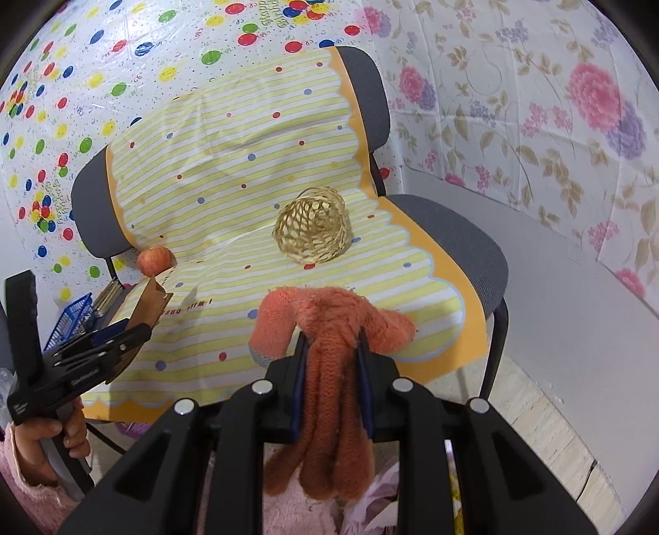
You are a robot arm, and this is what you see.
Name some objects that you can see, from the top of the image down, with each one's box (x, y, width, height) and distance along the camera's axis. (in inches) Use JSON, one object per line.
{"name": "gray chair", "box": [339, 47, 169, 352], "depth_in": 9.5}
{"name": "woven wicker basket", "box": [273, 186, 78, 78], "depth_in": 11.8}

